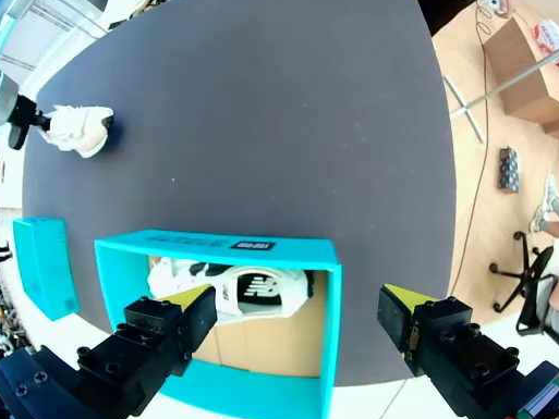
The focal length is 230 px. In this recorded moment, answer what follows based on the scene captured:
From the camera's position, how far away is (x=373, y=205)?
0.351m

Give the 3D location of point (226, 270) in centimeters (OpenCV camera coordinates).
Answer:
(-7.4, 8.4, 30.5)

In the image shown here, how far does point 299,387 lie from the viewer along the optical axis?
0.346 metres

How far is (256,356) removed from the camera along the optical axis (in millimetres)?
391

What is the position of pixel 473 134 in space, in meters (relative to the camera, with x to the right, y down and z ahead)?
(1.102, -0.426, 0.920)

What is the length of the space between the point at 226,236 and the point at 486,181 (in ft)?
4.609

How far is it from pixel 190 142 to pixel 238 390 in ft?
1.573

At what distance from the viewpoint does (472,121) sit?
3.002 ft

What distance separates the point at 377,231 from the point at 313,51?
34.5cm

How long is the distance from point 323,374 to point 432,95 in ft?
1.755

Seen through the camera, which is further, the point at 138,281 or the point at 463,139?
the point at 463,139

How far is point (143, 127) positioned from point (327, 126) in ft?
1.256

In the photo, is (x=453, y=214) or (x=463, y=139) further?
(x=463, y=139)

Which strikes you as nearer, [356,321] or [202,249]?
[202,249]

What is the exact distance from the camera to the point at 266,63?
36.7 cm

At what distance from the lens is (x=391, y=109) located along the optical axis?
33.6 centimetres

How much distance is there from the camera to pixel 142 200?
421 mm

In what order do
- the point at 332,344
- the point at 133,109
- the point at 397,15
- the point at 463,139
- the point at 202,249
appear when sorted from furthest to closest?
1. the point at 463,139
2. the point at 133,109
3. the point at 397,15
4. the point at 202,249
5. the point at 332,344

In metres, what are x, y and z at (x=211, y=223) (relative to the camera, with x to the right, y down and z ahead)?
(-0.120, 0.025, 0.396)

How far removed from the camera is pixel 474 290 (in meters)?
0.972

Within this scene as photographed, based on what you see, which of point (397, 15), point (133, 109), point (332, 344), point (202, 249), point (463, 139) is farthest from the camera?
point (463, 139)

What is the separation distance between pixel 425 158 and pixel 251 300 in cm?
36.5

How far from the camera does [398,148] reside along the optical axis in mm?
339
